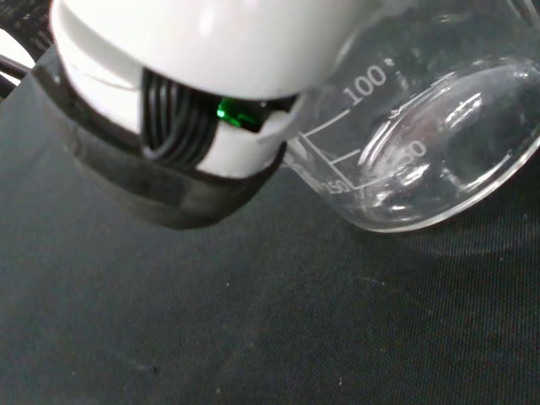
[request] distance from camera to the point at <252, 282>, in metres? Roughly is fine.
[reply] Looks like 0.16 metres.
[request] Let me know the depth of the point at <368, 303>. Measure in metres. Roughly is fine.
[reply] Looks like 0.13 metres.
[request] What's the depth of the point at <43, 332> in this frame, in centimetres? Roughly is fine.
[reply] Maybe 21 centimetres.
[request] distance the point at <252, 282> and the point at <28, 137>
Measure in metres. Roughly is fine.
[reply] It's about 0.34 metres.
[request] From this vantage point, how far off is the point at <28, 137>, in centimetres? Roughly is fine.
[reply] It's 42 centimetres away.
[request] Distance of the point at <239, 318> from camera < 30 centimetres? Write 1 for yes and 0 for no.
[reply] 1
